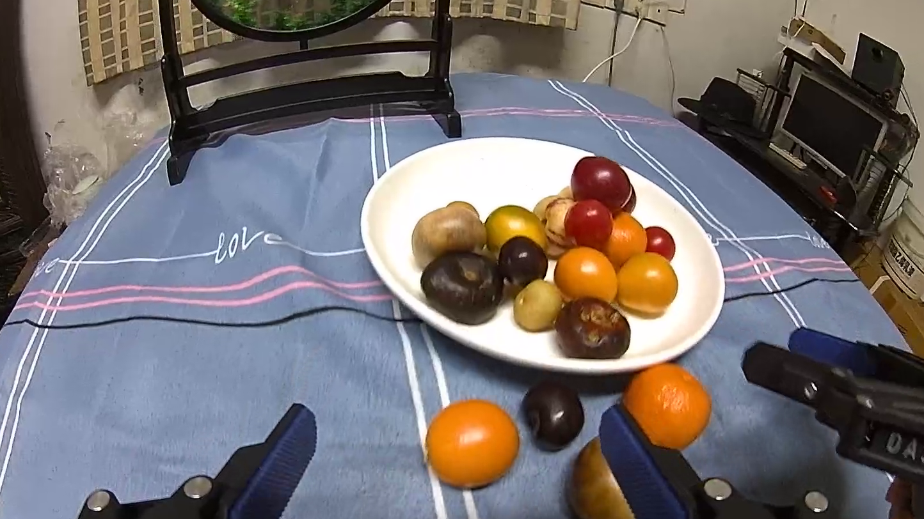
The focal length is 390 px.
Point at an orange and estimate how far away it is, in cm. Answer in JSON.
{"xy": [473, 444], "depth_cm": 14.4}
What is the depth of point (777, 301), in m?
0.253
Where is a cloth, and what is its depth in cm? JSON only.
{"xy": [201, 374], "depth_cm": 18.5}
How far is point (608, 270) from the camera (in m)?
0.217
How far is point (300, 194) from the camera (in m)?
0.314
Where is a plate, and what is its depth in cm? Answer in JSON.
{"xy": [457, 169], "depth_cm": 32.4}
